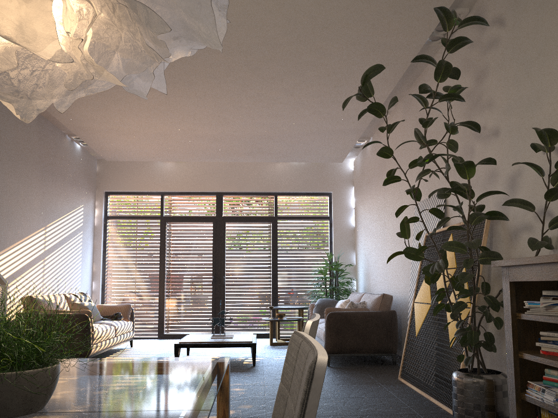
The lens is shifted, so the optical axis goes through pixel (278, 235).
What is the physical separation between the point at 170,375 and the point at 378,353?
491 cm

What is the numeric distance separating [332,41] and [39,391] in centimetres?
443

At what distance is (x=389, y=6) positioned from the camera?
13.7 feet

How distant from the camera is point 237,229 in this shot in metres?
9.75

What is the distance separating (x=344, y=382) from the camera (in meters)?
5.10

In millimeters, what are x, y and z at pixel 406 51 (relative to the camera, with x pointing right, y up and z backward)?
(1315, 1899, -4987)

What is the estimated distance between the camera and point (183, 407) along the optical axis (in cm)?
120

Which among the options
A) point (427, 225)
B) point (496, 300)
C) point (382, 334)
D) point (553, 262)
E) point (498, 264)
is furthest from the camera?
point (382, 334)

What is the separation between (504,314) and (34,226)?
6.28 meters

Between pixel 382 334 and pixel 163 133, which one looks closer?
pixel 382 334

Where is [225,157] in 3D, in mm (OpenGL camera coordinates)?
(-995, 1462, -9040)

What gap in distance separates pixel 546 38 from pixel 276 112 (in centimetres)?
392

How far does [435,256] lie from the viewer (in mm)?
4998

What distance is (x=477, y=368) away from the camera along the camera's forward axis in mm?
3673

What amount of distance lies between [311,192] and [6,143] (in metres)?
5.53

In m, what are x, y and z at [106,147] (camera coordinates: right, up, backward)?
(-2.98, 1.53, -8.34)

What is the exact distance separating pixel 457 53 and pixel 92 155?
7062 millimetres

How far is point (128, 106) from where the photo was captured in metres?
6.46

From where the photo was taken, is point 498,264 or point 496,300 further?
point 496,300

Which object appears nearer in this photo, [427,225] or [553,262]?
[553,262]

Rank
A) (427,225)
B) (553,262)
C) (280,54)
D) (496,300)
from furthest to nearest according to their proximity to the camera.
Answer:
1. (427,225)
2. (280,54)
3. (496,300)
4. (553,262)

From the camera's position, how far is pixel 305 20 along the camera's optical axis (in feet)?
14.4

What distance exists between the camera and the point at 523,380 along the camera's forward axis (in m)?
2.96
